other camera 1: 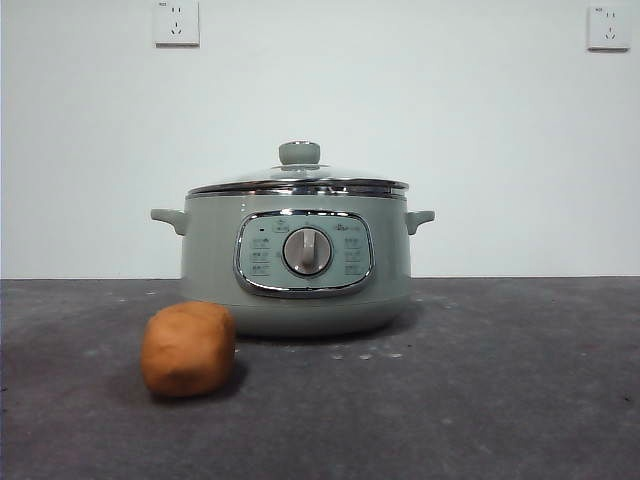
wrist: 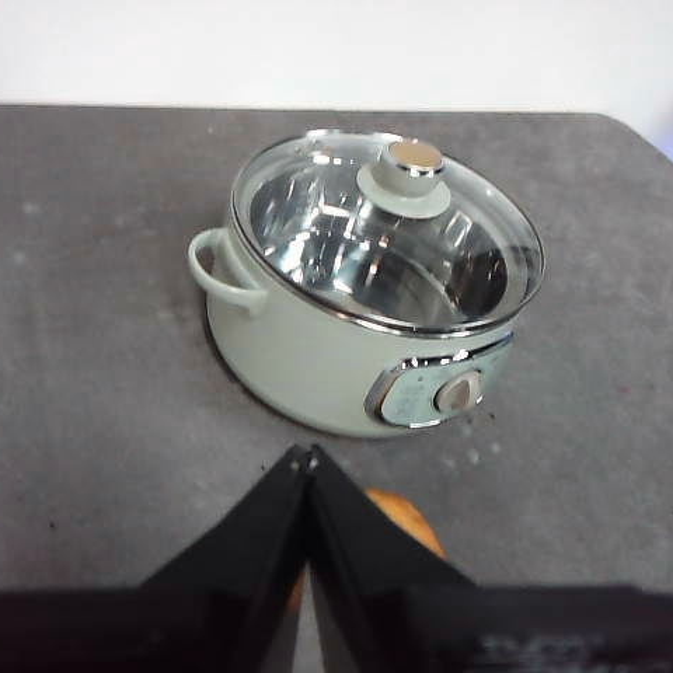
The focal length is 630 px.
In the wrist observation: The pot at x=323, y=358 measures 22.2 centimetres across.
